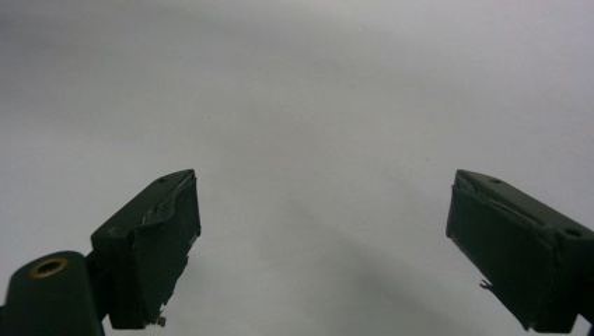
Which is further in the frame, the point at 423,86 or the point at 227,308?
the point at 423,86

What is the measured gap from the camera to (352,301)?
0.395 ft

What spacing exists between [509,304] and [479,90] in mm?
155

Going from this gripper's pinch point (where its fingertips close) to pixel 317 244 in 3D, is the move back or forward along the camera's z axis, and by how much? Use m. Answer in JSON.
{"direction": "forward", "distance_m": 0.019}

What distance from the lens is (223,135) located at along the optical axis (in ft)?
0.52

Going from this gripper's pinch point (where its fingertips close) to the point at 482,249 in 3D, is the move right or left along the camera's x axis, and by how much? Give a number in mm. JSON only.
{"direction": "right", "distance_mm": 39}

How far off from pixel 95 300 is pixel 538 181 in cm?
19.1

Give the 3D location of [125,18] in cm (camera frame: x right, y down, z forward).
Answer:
(-11.5, -10.0, 20.2)

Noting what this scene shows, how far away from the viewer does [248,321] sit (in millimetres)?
115

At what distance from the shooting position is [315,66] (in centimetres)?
18.7

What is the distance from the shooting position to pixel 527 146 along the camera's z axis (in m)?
0.17

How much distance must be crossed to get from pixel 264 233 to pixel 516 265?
9.1cm

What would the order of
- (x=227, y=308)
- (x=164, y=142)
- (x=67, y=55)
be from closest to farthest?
(x=227, y=308)
(x=164, y=142)
(x=67, y=55)

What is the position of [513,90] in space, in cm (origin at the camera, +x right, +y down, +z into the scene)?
(13.5, -4.8, 18.8)

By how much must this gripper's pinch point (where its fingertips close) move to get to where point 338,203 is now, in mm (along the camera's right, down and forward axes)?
(11, 10, 29)

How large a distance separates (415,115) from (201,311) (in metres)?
0.14

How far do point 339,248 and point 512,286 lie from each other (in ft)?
0.23

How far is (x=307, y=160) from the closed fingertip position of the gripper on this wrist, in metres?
0.04

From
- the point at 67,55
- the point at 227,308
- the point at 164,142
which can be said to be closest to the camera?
the point at 227,308

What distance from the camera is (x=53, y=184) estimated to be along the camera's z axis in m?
0.14

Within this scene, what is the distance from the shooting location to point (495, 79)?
0.19m

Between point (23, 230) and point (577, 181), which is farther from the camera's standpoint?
point (577, 181)

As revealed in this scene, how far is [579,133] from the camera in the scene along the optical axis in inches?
6.84

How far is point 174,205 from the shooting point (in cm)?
8.0

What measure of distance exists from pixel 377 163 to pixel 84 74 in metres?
0.17

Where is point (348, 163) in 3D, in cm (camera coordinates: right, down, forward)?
(2.6, -0.2, 15.3)
